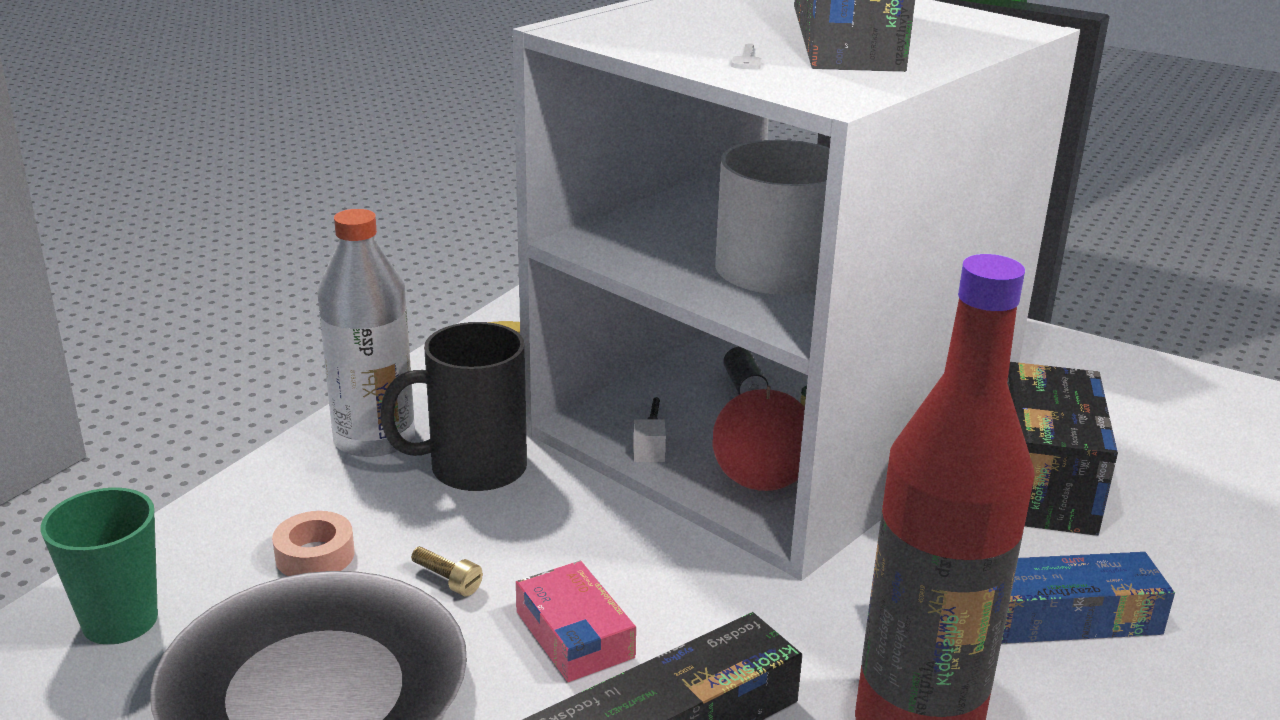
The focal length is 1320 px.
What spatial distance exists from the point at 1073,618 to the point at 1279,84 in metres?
4.469

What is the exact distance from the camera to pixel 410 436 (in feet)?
3.451

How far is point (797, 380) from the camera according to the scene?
113.4cm

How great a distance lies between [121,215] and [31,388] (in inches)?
49.43

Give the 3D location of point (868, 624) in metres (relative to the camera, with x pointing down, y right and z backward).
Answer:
(0.152, 0.131, -0.758)

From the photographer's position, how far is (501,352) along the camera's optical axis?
1014 mm

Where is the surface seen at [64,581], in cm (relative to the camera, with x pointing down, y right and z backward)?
(13.7, -35.5, -81.4)

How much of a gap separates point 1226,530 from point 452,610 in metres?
0.567

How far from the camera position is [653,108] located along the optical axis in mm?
1039

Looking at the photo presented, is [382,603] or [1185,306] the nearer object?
[382,603]

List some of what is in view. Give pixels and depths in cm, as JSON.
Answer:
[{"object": "mug", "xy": [771, 215], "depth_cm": 89.1}, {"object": "box", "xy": [1065, 445], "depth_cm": 93.4}]

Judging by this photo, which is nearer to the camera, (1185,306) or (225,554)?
(225,554)

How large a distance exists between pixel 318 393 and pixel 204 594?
1.806 metres

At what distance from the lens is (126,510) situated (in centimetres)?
85.0

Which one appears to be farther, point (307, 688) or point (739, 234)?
point (739, 234)

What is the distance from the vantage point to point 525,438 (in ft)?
3.319

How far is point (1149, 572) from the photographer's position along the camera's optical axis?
86.8cm

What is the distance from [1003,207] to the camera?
0.950 meters
